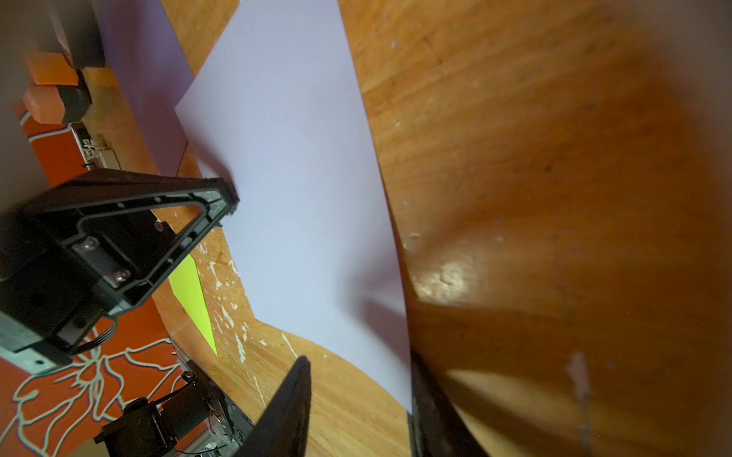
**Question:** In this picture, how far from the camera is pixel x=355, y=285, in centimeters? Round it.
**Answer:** 10 centimeters

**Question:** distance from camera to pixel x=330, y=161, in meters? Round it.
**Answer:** 0.09 meters

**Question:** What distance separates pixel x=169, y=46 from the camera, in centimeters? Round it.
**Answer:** 15 centimeters

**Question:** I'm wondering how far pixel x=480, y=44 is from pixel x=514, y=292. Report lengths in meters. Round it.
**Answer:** 0.05 meters

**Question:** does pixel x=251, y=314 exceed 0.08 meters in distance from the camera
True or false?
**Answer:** True

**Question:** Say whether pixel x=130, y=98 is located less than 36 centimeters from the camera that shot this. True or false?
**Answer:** True

